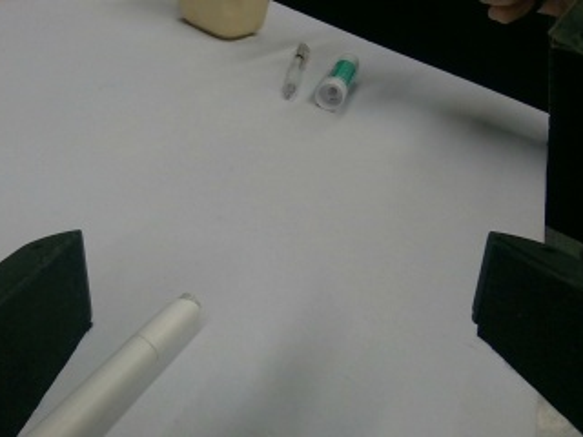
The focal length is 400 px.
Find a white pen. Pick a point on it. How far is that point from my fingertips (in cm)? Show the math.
Where the fingertips would meet: at (281, 241), depth ≈ 11.2 cm
White pen: at (124, 368), depth ≈ 14.2 cm
Ahead = object depth - fingertip depth = 14.2 - 11.2 = 3.0 cm
Right of the fingertips ≈ -5.4 cm
Down from the fingertips ≈ 4.8 cm
Total distance = √(ahead² + right² + down²) = √(3.0² + (-5.4)² + 4.8²) = 7.8 cm
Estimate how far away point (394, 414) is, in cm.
15.5
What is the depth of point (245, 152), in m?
0.272
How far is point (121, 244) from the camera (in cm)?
18.8
